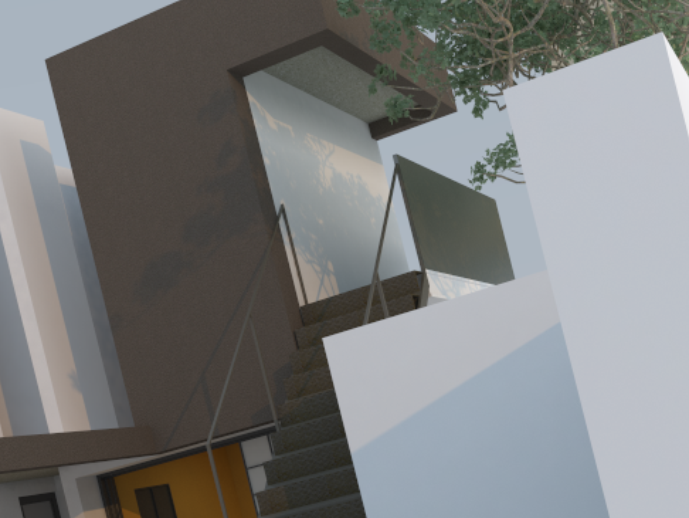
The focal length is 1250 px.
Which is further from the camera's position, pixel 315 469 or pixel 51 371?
pixel 51 371

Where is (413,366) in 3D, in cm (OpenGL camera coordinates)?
(45, -70, -817)

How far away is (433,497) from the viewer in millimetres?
8044

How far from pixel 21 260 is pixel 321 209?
9.67 ft

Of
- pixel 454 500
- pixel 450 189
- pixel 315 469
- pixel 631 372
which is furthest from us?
pixel 450 189

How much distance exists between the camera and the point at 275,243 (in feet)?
36.5

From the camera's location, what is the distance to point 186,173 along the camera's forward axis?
11.4 m

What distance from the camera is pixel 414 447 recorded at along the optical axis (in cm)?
812

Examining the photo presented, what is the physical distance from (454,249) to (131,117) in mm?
3187

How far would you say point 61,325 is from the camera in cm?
1262

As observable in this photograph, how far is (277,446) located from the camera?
9.79m

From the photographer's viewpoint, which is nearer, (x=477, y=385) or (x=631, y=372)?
(x=631, y=372)

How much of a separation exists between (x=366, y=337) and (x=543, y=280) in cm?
124

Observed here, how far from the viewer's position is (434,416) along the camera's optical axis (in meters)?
8.09

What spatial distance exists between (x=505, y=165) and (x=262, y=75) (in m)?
2.45

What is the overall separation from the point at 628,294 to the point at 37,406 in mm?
10414

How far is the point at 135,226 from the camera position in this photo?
11.5 m

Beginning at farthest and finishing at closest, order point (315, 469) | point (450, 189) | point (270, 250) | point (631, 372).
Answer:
point (450, 189) → point (270, 250) → point (315, 469) → point (631, 372)

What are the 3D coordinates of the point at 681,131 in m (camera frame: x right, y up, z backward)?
(0.96, 0.36, -3.68)

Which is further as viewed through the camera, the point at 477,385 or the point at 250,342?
the point at 250,342

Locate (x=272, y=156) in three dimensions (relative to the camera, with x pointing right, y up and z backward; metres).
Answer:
(-0.65, 0.90, -11.67)

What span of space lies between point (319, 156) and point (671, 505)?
9.43 meters

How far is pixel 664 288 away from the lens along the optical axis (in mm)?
3654
